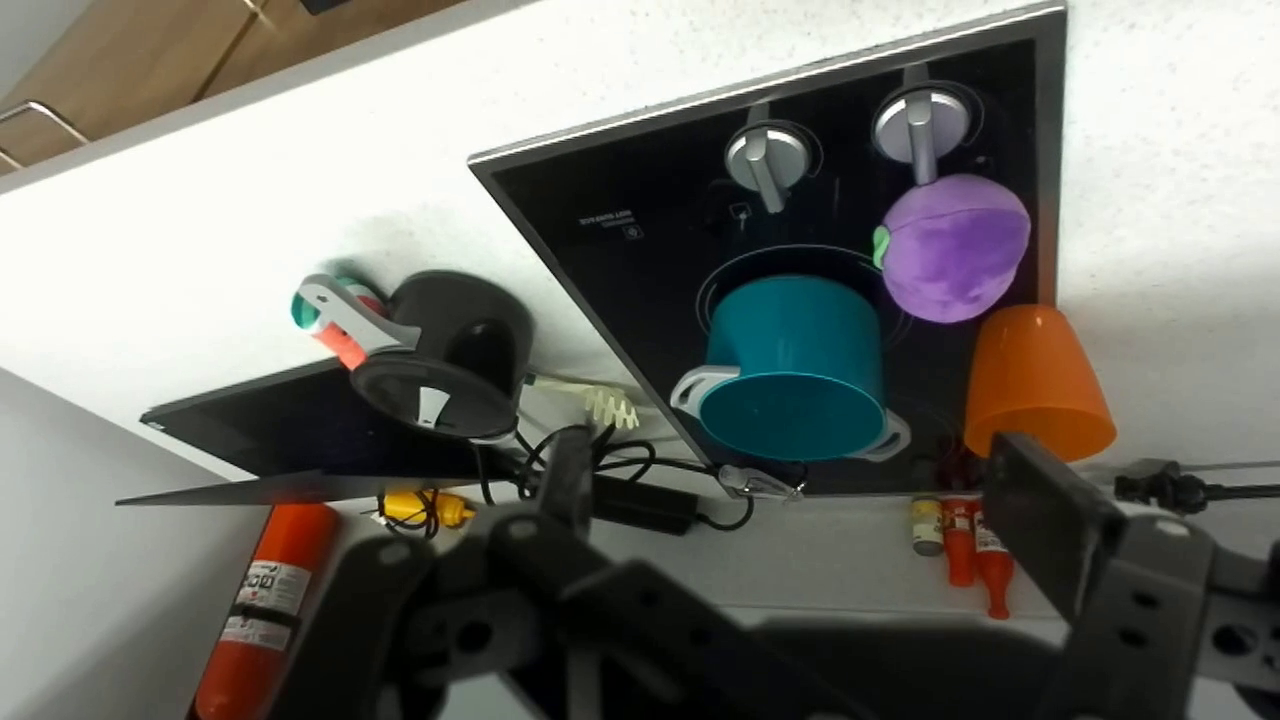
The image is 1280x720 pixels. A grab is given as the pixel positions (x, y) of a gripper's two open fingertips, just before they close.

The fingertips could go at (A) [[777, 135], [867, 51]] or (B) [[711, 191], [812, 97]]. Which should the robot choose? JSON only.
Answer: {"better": "B", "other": "finger_hits_object"}

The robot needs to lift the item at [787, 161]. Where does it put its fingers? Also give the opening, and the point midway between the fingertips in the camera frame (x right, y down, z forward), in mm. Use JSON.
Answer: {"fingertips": [[729, 185], [808, 118]], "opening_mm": 60, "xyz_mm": [64, -109, 383]}

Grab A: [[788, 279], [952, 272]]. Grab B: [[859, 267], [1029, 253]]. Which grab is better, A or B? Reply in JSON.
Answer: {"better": "B", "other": "finger_hits_object"}

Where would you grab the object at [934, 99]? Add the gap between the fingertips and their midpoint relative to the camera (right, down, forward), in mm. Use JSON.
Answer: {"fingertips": [[854, 238], [1048, 223]], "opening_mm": 89, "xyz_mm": [151, -65, 365]}

